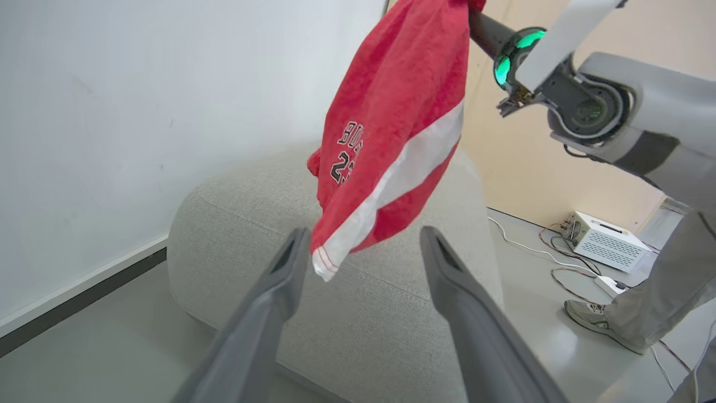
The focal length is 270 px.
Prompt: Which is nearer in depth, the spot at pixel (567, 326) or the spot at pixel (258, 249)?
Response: the spot at pixel (258, 249)

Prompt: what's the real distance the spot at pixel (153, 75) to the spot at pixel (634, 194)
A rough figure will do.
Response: 210 cm

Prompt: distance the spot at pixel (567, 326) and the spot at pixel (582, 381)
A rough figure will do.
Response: 23 cm

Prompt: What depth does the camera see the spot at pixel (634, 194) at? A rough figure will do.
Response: 141 cm

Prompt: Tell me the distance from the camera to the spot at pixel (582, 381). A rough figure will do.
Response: 71 cm

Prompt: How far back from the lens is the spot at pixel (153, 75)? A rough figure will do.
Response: 50 cm

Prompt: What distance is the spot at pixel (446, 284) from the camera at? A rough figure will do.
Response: 7 cm

